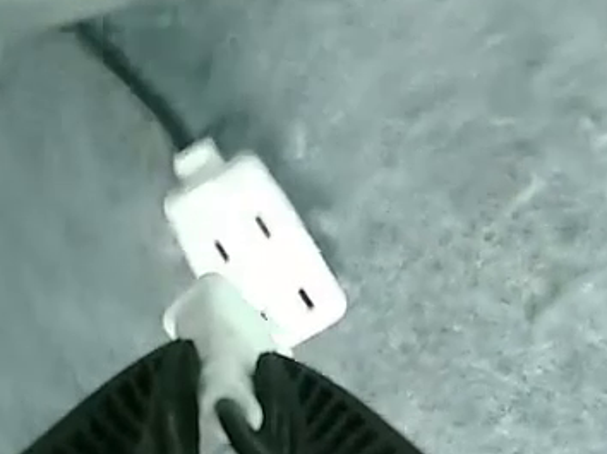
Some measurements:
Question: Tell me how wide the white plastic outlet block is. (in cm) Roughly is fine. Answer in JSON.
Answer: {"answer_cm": 3}

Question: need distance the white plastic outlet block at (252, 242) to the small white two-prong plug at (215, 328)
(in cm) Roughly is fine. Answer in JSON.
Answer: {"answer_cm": 7}

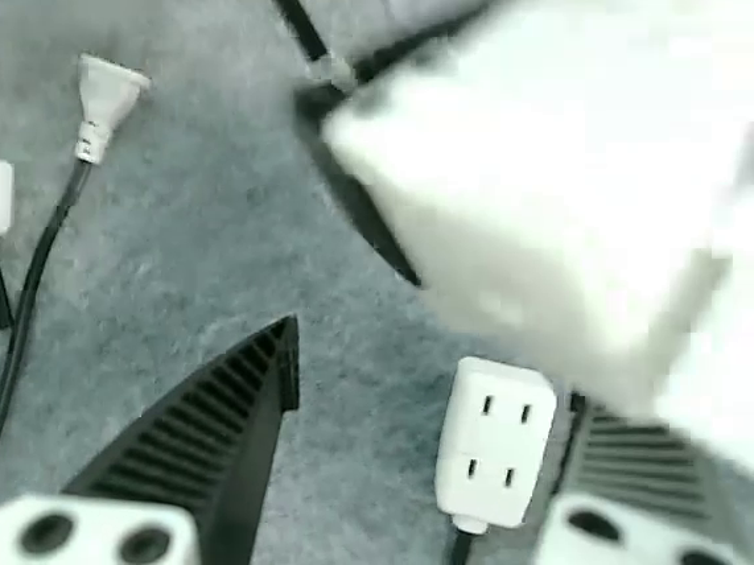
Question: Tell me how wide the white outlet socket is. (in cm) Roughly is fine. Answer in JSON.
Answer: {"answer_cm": 3}

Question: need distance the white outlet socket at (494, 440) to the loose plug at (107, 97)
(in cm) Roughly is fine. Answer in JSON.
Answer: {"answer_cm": 18}

